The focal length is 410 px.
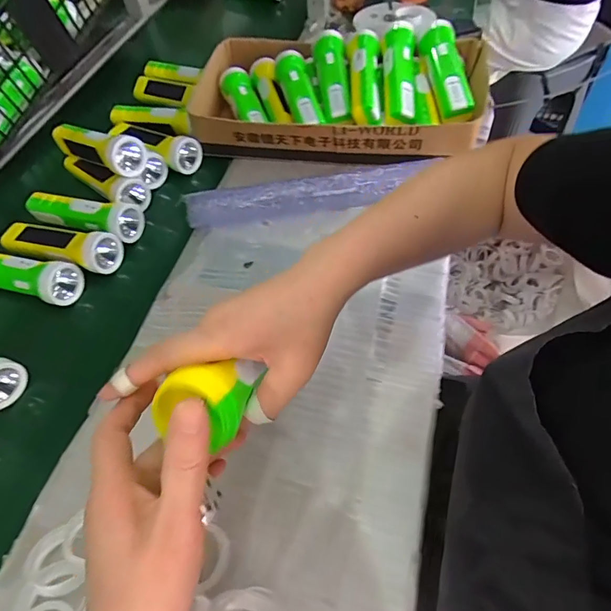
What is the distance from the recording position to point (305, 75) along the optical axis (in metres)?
0.567

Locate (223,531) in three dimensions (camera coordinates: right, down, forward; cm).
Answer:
(-7.0, 19.4, 35.3)

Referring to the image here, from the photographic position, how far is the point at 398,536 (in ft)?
1.126

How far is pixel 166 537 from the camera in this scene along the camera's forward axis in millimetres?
192

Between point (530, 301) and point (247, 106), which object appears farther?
point (530, 301)

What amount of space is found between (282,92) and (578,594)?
1.967 feet

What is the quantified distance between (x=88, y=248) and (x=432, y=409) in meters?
0.432

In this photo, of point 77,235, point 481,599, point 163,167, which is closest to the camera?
point 481,599

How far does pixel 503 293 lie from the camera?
996 mm

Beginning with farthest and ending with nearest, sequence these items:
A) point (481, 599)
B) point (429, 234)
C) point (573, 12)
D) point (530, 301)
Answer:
1. point (530, 301)
2. point (573, 12)
3. point (429, 234)
4. point (481, 599)

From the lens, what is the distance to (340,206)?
53.5 centimetres

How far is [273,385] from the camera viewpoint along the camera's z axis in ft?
0.845

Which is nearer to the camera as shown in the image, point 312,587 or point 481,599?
point 481,599

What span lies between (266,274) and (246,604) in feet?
1.082

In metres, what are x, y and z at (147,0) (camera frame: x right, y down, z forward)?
(-0.282, -0.543, 0.731)

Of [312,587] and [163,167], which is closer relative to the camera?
[312,587]

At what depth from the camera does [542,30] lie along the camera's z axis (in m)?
0.846

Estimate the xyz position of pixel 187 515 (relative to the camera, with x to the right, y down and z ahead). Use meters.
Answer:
(-0.057, 0.101, 0.198)

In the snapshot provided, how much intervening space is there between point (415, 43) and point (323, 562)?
618 mm

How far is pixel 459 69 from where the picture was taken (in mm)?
531

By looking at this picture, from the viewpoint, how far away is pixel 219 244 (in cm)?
52.4

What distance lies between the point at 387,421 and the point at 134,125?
1.800 ft

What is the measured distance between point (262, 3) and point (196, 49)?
0.212m
